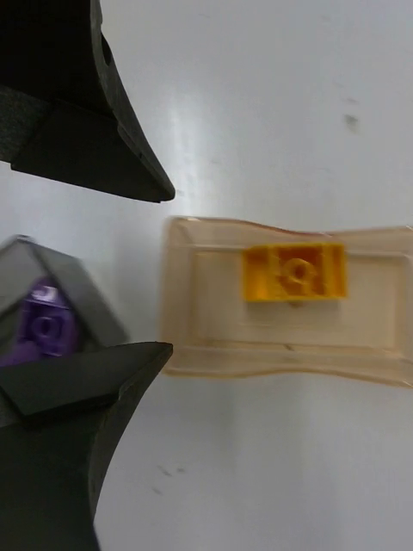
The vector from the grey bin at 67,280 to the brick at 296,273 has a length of 15.3 cm.
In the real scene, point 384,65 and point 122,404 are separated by 27.3 cm, point to point.
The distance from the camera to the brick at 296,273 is 19.1 cm.
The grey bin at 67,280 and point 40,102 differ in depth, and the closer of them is point 40,102.
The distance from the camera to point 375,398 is 22.1 cm.
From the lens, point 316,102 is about 23.3 cm away.
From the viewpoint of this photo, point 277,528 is 22.0 cm away.
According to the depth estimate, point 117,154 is 9.8 cm from the camera.
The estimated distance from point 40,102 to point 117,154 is 2.9 cm.
